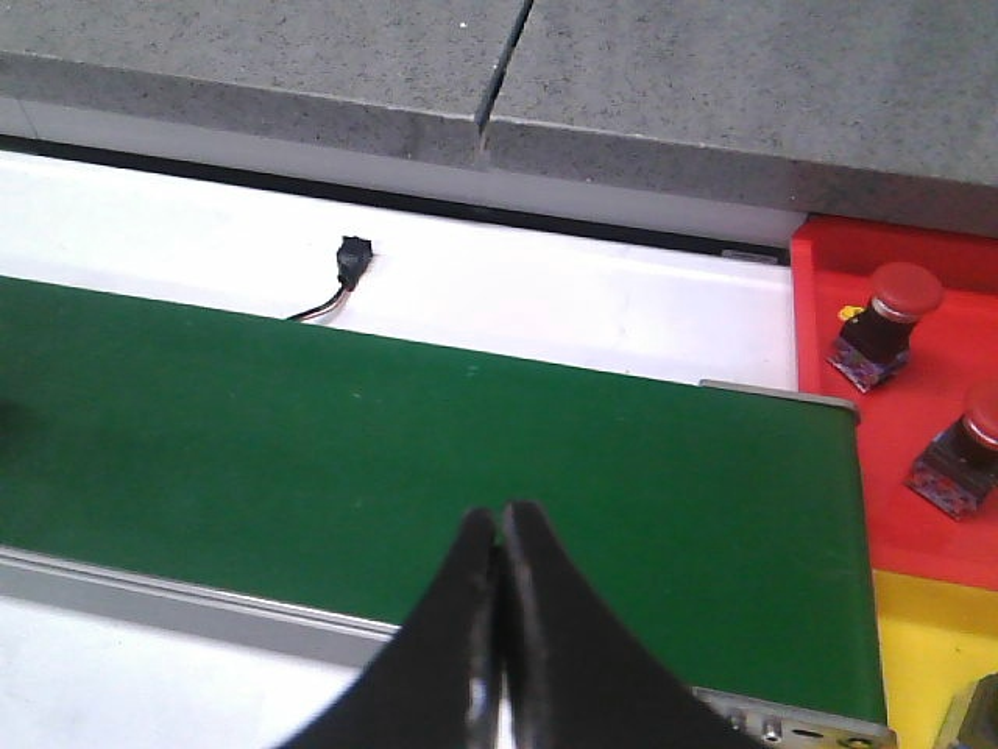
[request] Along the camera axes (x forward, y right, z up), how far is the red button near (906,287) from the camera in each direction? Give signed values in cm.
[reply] (42.0, 22.4, 3.7)
